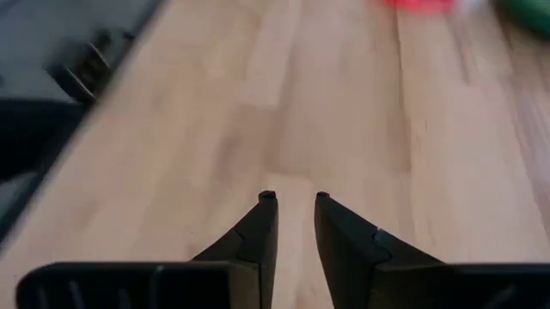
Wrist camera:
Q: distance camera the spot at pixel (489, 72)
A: 33.0 centimetres
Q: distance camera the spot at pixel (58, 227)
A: 22.9 centimetres
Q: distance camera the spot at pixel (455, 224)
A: 23.6 centimetres
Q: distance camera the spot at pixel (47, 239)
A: 22.4 centimetres
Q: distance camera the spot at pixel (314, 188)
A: 25.2 centimetres
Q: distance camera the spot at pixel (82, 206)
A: 23.9 centimetres
